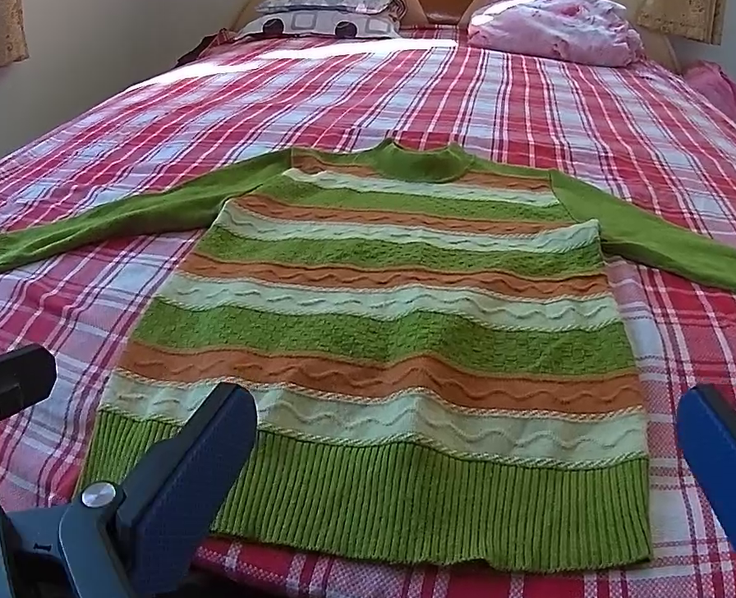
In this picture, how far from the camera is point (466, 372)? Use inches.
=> 13.9
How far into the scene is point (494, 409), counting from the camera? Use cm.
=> 33.1
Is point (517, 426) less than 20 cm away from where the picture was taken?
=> no
